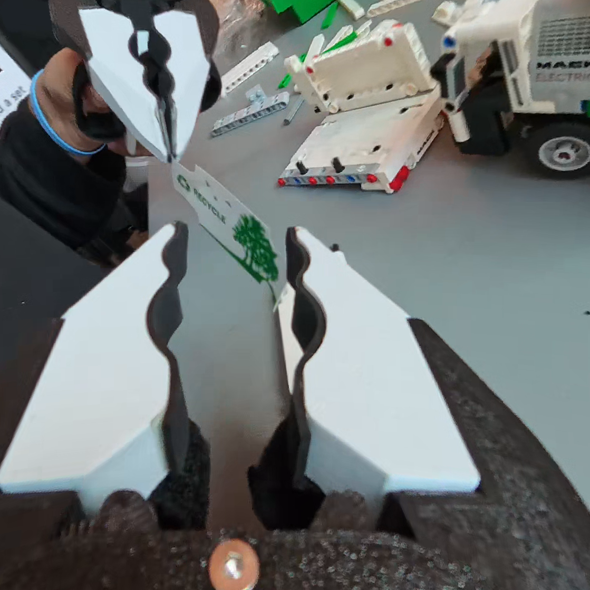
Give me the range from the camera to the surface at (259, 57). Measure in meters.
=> 0.469
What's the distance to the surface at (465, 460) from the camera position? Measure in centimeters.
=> 7.1
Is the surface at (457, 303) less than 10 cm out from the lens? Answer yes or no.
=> no
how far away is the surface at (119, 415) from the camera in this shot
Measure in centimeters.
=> 7.0
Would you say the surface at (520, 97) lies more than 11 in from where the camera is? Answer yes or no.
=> no
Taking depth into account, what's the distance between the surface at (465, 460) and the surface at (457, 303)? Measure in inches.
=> 4.9
